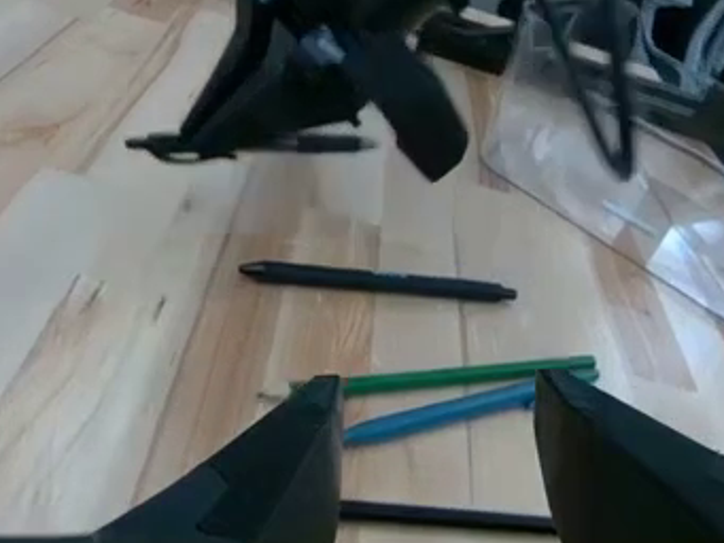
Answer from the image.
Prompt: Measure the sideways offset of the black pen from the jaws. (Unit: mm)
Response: 60 millimeters to the left.

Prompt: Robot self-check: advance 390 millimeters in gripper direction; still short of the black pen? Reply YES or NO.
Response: NO.

